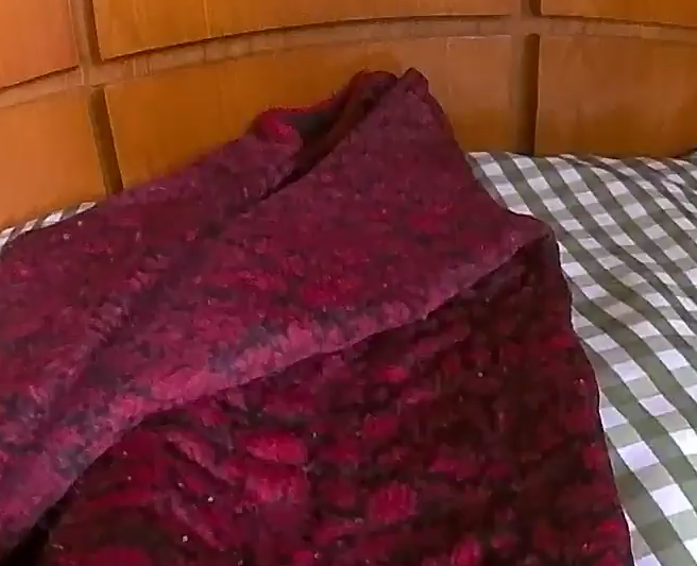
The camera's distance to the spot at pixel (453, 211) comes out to 39.3 centimeters.
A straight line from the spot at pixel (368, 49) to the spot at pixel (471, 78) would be 10.1 centimeters long.
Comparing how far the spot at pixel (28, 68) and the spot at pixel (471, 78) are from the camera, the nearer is the spot at pixel (28, 68).
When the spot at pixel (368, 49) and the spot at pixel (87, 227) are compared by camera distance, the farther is the spot at pixel (368, 49).
